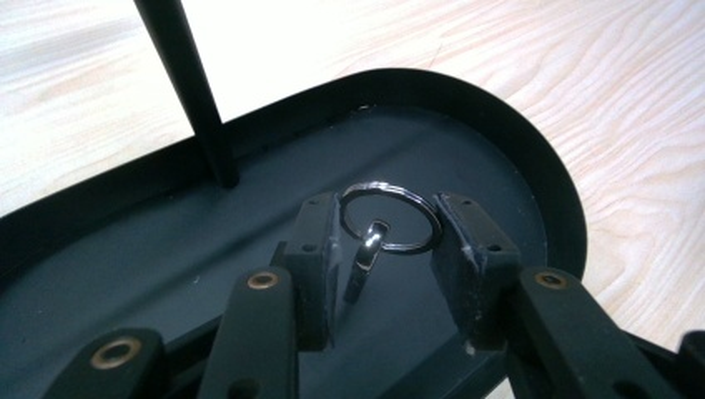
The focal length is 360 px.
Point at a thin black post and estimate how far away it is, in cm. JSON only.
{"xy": [190, 83], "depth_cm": 12.3}
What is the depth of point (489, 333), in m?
0.079
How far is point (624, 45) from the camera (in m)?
0.286
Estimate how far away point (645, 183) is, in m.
0.223
